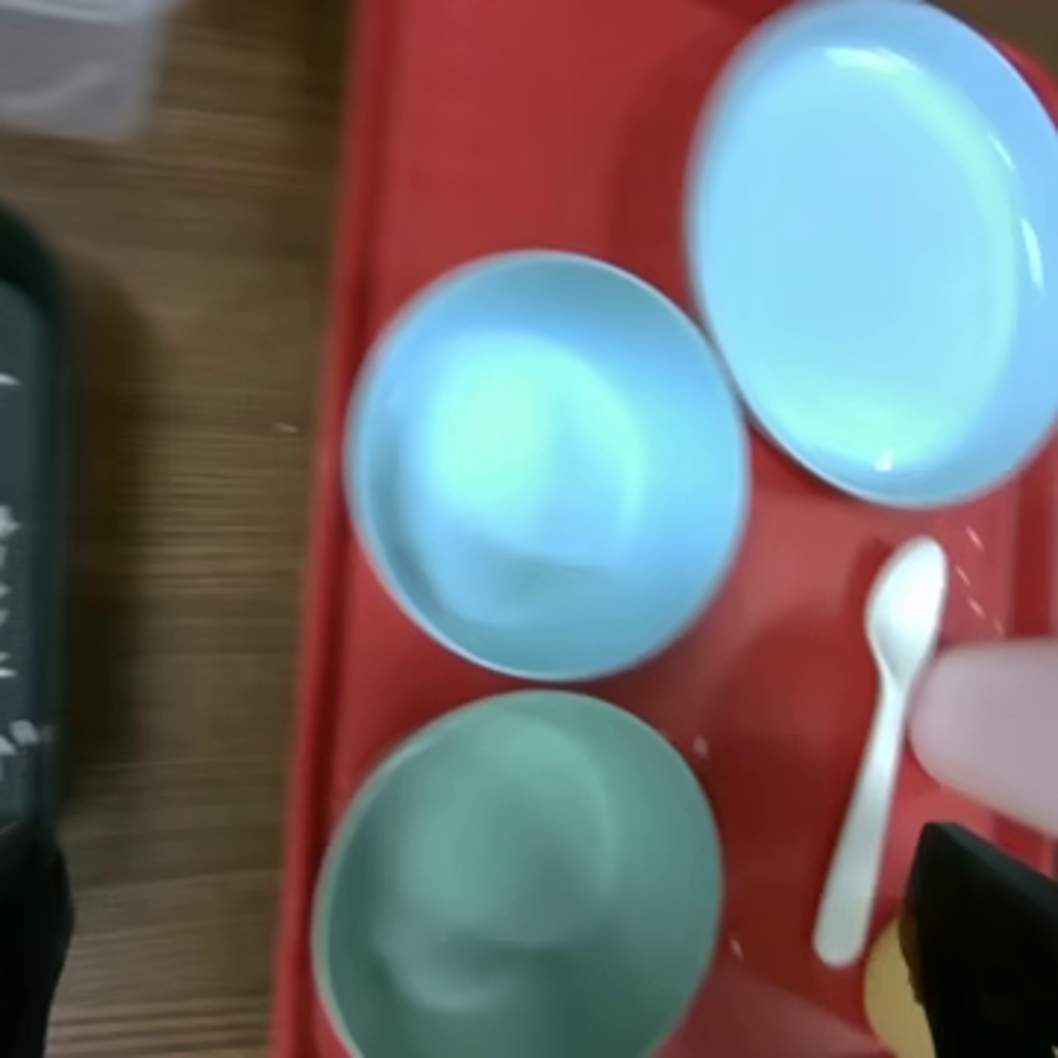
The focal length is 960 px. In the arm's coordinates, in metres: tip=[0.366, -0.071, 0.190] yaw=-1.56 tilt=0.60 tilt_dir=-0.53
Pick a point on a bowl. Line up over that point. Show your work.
Bowl: at (542, 436)
Where the gripper would land: (266, 672)
Gap right in the picture: about 0.085 m
Gap up in the picture: about 0.075 m
Picture right, in the arm's axes = (cos(yaw), sin(yaw)) = (cos(-1.56), sin(-1.56)) = (0.011, -1.000)
Picture up, in the arm's axes = (-sin(yaw), cos(yaw)) = (1.000, 0.011)
Move = gap right * picture right + gap up * picture up = 0.085 * (0.011, -1.000) + 0.075 * (1.000, 0.011) = (0.076, -0.084) m
Target = tip + move = (0.366, -0.071) + (0.076, -0.084) = (0.442, -0.155) m
Length of the move = sqrt(0.076^2 + (-0.084)^2) = 0.113 m
Lined up before moving (within 0.02 m)? 0.113 >= 0.02, so no
